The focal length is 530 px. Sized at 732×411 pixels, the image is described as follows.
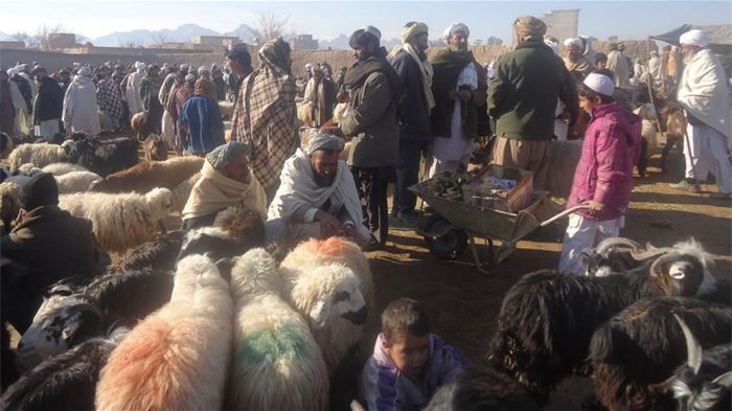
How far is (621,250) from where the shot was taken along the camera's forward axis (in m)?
3.85

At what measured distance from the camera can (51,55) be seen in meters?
35.3

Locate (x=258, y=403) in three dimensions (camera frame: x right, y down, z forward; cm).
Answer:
(-48, 89, 241)

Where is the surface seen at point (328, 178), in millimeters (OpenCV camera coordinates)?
(-332, -243, 4777)

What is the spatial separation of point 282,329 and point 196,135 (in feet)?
18.0

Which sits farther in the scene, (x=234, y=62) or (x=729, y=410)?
(x=234, y=62)

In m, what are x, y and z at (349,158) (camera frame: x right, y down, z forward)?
(-0.18, -0.52, 5.93)

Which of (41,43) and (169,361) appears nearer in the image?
(169,361)

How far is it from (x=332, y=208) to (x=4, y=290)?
8.16 ft

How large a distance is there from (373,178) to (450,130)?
4.82 ft

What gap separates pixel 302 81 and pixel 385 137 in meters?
21.1

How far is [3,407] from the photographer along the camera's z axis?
2.10m

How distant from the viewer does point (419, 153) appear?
6656mm

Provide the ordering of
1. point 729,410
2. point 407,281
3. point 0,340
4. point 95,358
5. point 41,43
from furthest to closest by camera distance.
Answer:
point 41,43 > point 407,281 > point 0,340 > point 95,358 > point 729,410

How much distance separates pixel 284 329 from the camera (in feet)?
8.86

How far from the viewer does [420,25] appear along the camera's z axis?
6.48 m

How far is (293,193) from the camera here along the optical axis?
15.2ft

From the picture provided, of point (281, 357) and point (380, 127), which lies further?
point (380, 127)

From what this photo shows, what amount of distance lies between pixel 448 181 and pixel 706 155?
190 inches

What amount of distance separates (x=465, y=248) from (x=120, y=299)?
3.74m

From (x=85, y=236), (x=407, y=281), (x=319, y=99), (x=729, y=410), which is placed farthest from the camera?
(x=319, y=99)

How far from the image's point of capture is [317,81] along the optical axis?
13.8 metres

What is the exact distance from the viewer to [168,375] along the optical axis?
2.20m
